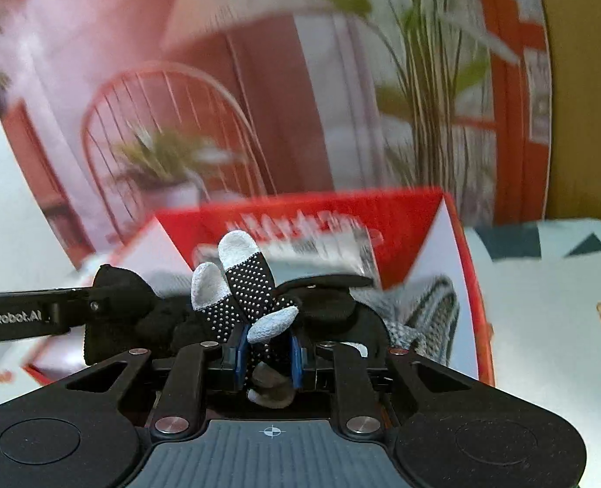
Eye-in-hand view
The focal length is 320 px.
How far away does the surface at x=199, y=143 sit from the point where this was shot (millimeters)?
Close to 567 millimeters.
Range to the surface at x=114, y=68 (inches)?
19.5 inches from the camera.
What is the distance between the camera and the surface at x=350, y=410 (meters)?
Estimated at 0.062 meters.
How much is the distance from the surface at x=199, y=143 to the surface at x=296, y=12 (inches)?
Around 11.6 inches, point to point.
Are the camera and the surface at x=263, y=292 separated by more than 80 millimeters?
yes
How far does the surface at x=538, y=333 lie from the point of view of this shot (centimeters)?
It's 25.8 centimeters away.
